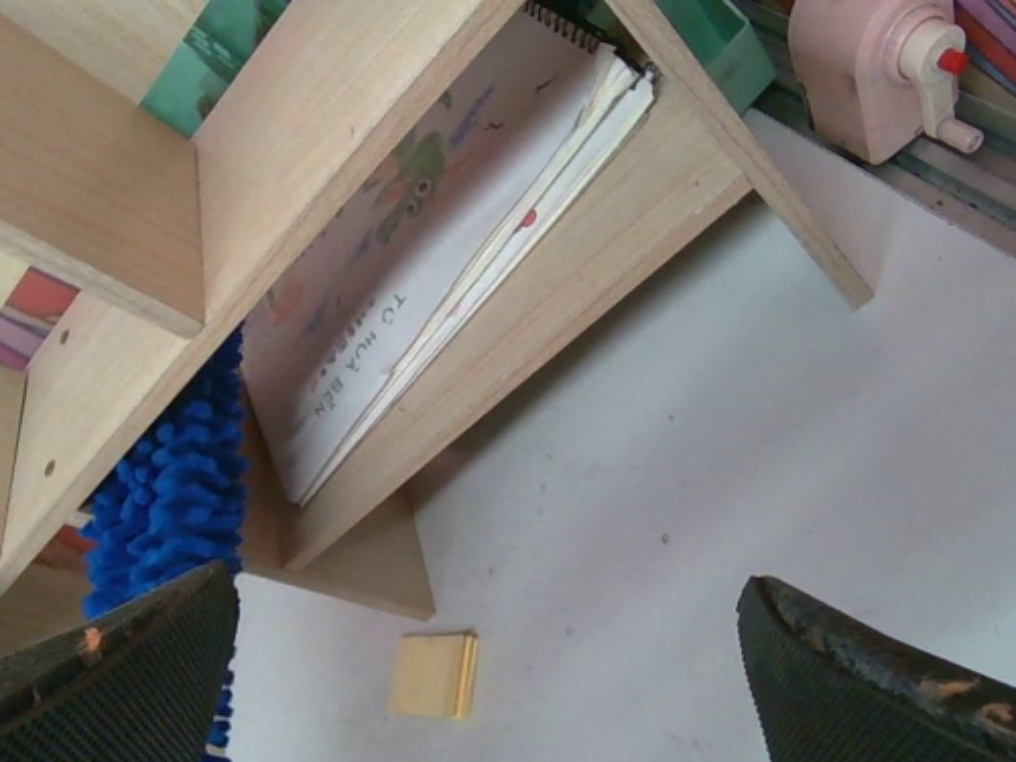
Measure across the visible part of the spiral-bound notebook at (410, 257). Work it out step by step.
Physical span ≈ 27.8 cm
Opposite edges: (262, 427), (599, 44)
Apparent span = √((599 - 262)² + (427 - 44)²) = 510 px
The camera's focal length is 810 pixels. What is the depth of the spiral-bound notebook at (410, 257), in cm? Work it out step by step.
Distance from the camera = focal length × physical span / apparent span = 810 × 27.8 / 510 = 44.2 cm
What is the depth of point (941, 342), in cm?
37.0
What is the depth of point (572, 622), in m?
0.462
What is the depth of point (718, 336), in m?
0.455
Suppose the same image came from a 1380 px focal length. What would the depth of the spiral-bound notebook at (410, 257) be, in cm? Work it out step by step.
Distance from the camera = focal length × physical span / apparent span = 1380 × 27.8 / 510 = 75.2 cm
